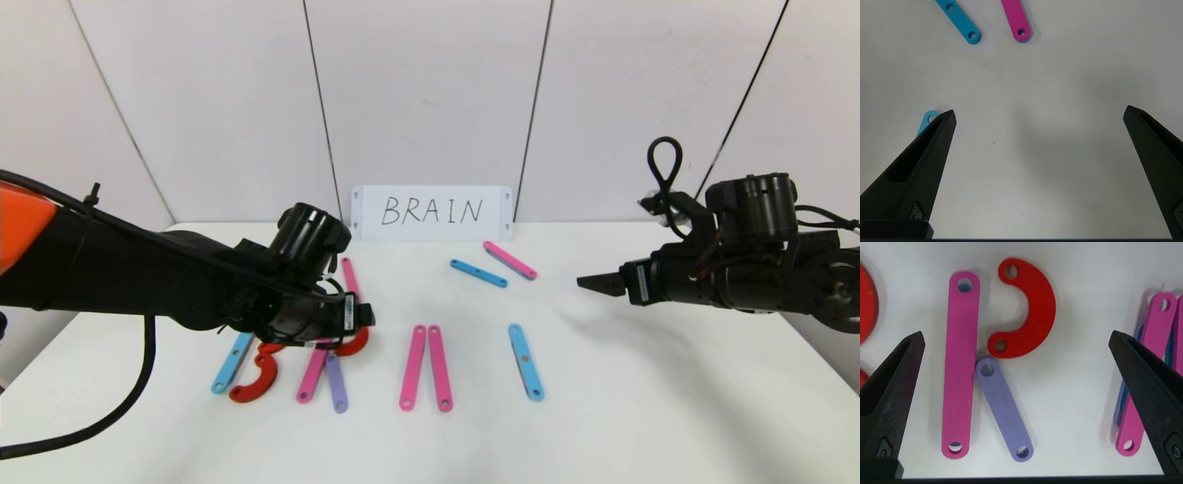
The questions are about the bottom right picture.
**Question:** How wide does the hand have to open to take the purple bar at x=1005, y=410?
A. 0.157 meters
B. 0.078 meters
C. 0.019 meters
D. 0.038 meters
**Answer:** C

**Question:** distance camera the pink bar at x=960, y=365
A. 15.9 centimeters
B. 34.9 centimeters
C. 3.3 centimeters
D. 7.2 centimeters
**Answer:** A

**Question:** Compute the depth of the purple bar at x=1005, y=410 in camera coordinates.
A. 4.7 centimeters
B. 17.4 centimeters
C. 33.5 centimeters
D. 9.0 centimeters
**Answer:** B

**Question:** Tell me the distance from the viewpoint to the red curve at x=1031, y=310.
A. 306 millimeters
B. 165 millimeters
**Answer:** B

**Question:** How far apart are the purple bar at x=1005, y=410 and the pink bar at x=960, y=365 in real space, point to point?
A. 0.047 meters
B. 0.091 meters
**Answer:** A

